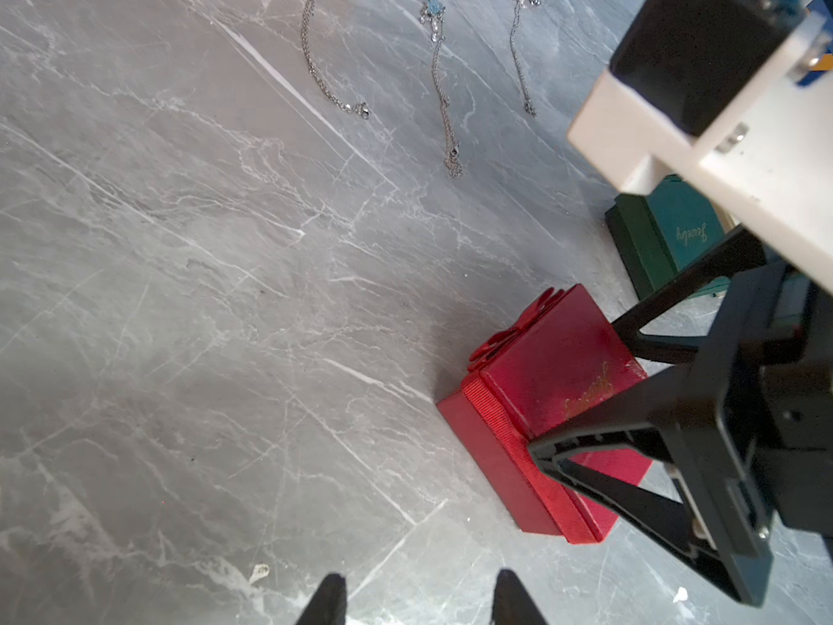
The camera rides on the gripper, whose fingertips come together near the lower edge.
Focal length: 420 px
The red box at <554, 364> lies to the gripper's right.
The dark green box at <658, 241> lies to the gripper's right.
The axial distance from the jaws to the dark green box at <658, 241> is 24.1 cm.
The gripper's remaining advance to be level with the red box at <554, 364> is 11.2 cm.
